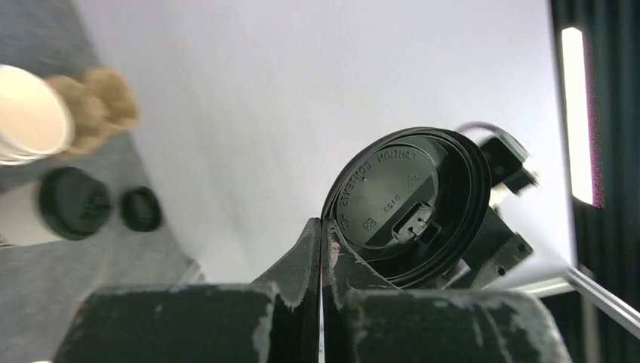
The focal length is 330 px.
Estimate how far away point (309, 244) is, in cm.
10.6
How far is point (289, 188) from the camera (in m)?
0.788
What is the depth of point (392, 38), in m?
0.702
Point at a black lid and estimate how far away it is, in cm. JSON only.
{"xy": [74, 203], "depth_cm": 37.4}
